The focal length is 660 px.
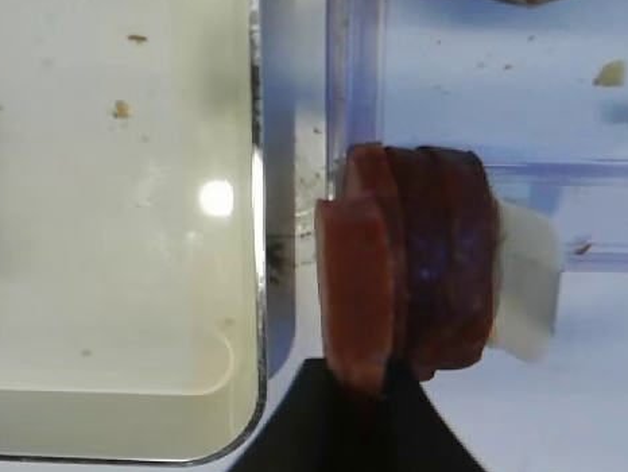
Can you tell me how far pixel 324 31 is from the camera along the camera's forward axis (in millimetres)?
190

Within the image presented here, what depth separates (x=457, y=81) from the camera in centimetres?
19.3

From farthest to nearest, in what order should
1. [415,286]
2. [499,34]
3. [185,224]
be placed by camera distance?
[185,224]
[499,34]
[415,286]

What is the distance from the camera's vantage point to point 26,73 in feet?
0.65

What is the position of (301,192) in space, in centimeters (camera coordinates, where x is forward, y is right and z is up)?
(20.7, -0.4, 1.4)

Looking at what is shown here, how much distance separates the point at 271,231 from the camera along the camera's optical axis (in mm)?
212

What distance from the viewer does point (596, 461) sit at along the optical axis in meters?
0.23

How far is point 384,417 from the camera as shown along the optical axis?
97 mm

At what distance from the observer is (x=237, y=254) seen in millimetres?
214

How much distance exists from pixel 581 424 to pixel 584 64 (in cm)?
12.5

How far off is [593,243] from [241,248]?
11.3cm

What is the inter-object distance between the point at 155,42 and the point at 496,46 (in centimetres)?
9.8

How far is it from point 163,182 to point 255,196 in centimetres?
3.7

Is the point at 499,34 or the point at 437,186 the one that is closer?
the point at 437,186

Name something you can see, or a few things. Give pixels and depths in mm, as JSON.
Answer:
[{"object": "tray", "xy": [99, 251], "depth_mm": 217}]

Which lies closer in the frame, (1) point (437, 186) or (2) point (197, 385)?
(1) point (437, 186)

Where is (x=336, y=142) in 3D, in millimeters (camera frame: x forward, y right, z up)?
(201, 7, 29)

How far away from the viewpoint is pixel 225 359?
22.8 cm
